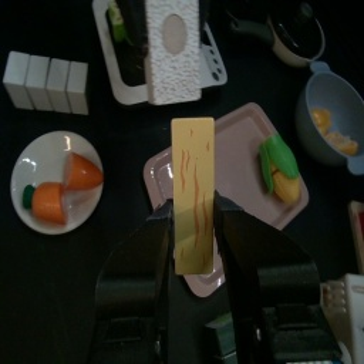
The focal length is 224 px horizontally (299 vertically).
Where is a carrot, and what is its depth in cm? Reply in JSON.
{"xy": [60, 192], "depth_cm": 26.2}
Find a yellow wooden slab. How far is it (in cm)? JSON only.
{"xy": [192, 192], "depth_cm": 12.8}
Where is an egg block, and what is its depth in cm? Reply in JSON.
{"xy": [174, 56], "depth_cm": 16.7}
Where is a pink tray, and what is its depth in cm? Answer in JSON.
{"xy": [235, 158], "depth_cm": 36.7}
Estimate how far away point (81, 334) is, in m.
0.241
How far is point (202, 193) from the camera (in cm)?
12.8
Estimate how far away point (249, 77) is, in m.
0.443
